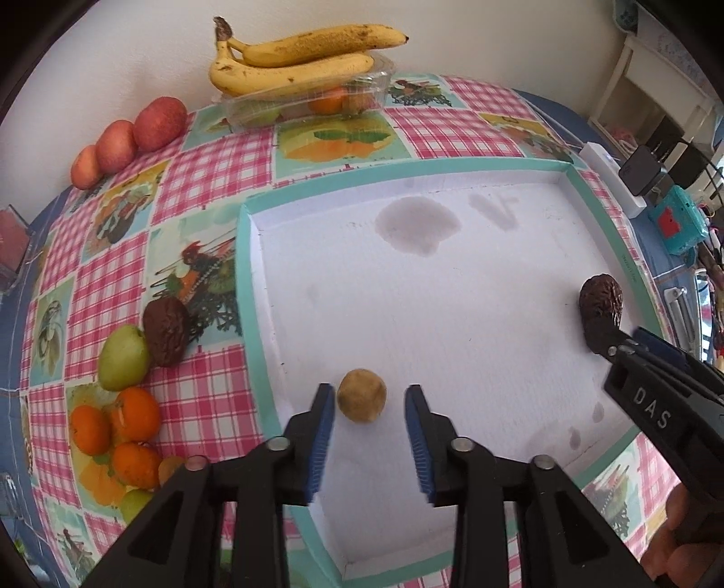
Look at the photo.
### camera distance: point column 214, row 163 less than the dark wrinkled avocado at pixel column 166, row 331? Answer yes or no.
No.

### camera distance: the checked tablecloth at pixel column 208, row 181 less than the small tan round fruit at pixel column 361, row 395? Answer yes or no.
No.

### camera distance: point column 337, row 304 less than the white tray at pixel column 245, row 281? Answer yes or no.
No.

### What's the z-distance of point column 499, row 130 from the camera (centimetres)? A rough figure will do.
24 centimetres from the camera.

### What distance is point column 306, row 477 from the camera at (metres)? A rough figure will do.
About 0.07 metres.

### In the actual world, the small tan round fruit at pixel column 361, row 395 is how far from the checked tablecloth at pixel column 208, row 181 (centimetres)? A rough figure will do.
About 22 centimetres apart.

